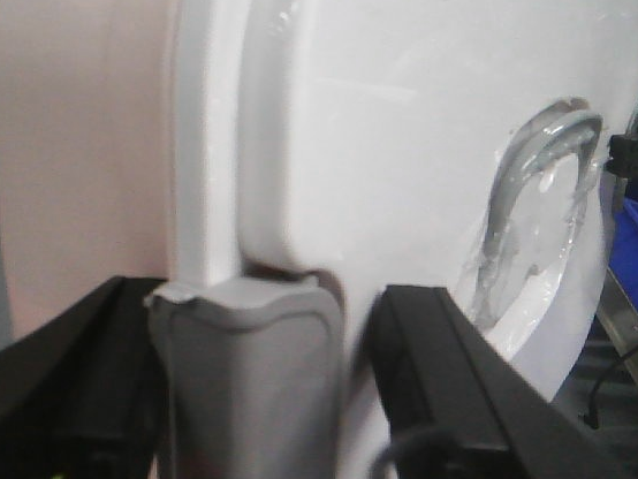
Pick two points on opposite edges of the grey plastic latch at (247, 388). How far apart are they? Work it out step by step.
True size: about 3.0 cm
Edges: (169, 388), (340, 388)
Size in the image = 340 - 169 = 171 px
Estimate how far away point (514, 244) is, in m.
0.182
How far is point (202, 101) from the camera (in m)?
0.082
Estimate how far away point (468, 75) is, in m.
0.124
